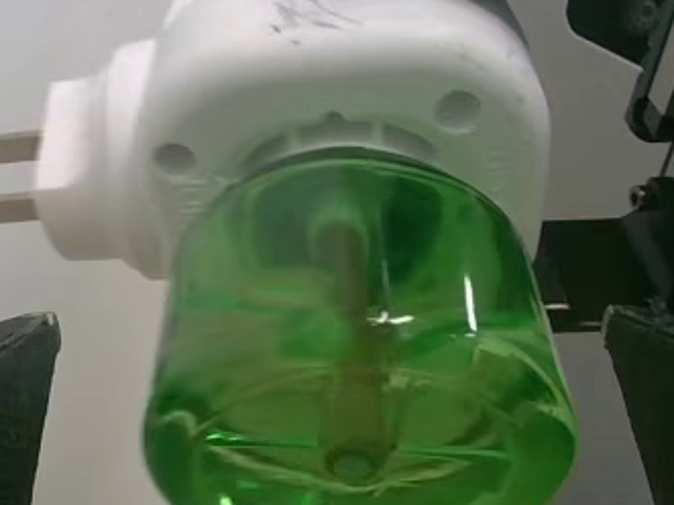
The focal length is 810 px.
| depth to the spot at pixel (381, 60) | 0.092 m |
| the green liquid bottle at pixel (355, 394) distance from lens | 0.086 m |
| the spot at pixel (214, 438) z distance from camera | 0.089 m |
| camera-to-spot at pixel (247, 180) distance | 0.096 m |
